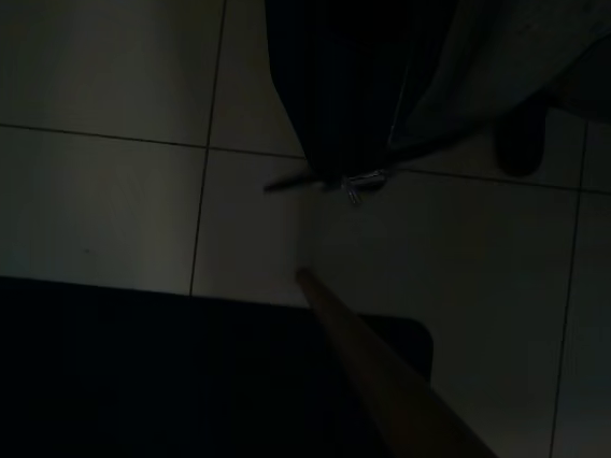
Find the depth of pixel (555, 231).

65.4 centimetres

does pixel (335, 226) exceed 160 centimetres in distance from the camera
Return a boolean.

false

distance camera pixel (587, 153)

64.7 centimetres

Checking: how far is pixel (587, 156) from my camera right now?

64.7 centimetres

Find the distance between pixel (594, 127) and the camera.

64.5 centimetres

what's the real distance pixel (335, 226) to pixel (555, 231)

34.1 centimetres

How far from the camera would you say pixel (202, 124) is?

63.6 centimetres

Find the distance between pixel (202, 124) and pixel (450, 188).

38.6 centimetres

